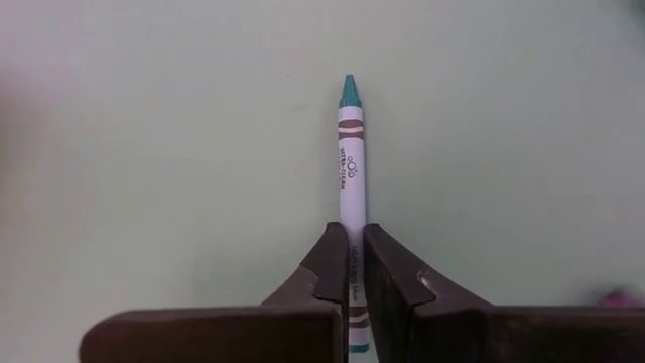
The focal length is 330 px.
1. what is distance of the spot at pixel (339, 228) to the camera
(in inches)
4 in
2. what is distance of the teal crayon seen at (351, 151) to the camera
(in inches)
4 in
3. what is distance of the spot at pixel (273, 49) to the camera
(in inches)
5 in
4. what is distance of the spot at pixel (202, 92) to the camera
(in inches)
5 in
